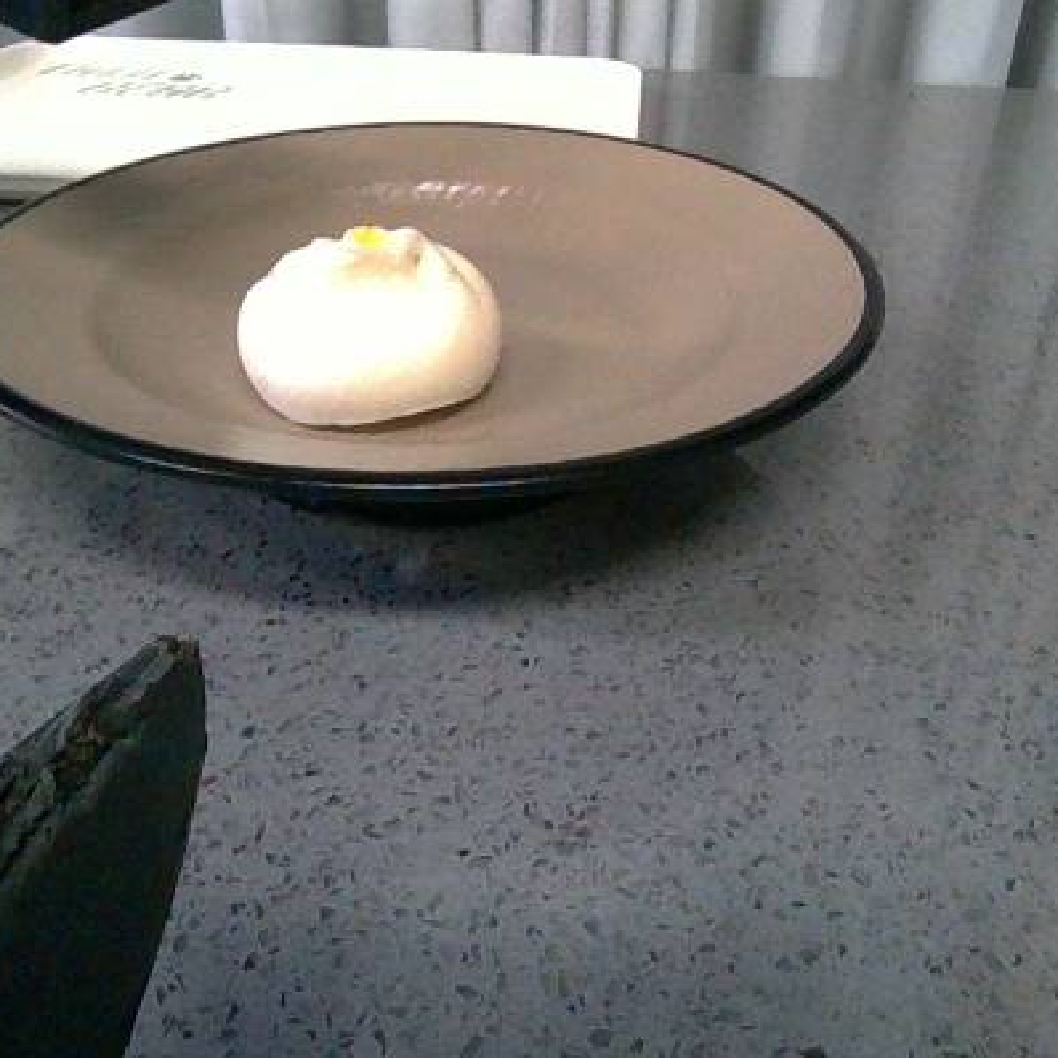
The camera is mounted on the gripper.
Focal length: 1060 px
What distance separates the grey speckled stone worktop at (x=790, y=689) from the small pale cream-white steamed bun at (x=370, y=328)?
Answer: ~10.9 centimetres
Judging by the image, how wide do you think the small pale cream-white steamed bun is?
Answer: Maybe 5.7 centimetres.
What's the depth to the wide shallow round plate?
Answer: Close to 29.2 centimetres.
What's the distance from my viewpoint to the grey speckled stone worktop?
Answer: Approximately 20.0 centimetres.
